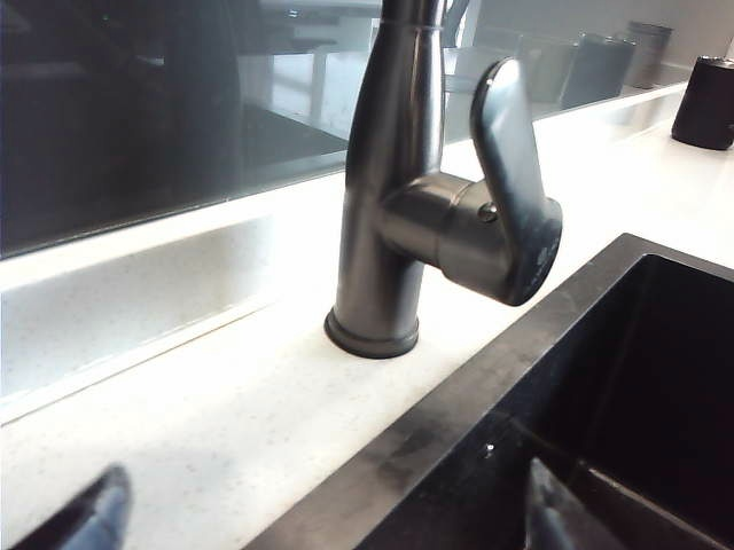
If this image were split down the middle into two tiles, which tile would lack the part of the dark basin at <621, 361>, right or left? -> Left.
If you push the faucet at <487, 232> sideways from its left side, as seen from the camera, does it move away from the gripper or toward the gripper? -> Away from the gripper.
